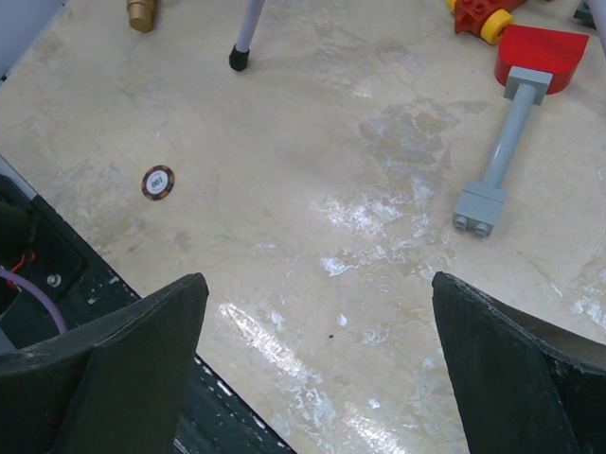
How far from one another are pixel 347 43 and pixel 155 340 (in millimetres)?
393

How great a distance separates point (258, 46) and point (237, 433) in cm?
39.1

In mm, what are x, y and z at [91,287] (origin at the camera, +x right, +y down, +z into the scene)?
(-221, 63, 436)

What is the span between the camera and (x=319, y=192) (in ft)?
1.268

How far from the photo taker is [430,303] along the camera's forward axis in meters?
0.328

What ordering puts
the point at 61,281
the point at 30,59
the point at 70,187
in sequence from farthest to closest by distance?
1. the point at 30,59
2. the point at 70,187
3. the point at 61,281

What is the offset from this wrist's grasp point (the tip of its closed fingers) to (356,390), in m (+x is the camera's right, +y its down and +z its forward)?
(0.039, 0.104, 0.181)

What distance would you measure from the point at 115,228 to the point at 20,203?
5.44 inches

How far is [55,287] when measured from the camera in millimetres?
441

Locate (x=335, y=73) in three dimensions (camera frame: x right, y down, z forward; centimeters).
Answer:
(3.3, -15.6, 41.7)

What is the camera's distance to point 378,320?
1.107 feet

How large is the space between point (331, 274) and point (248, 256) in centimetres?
8.4

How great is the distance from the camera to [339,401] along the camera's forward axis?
1.082 ft

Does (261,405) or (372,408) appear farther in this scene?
(261,405)

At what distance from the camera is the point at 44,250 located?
0.458m

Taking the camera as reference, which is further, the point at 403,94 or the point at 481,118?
the point at 403,94

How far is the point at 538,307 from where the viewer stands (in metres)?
0.302

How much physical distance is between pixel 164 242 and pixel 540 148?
361 millimetres

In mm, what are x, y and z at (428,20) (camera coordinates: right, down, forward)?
(124, -203, 399)

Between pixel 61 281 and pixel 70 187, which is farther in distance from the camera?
pixel 70 187

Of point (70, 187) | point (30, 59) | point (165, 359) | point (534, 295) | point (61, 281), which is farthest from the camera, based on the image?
point (30, 59)

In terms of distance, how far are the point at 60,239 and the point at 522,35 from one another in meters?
0.494

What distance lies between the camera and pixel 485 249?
0.325m

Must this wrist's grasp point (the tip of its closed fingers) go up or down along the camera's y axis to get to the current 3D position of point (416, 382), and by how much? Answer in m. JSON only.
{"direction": "down", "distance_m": 0.094}

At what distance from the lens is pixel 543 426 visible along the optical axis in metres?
0.072

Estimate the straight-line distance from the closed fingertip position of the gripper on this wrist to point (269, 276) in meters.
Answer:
0.235

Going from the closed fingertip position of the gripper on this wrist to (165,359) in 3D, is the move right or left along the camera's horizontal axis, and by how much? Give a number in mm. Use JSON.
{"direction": "left", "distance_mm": 41}
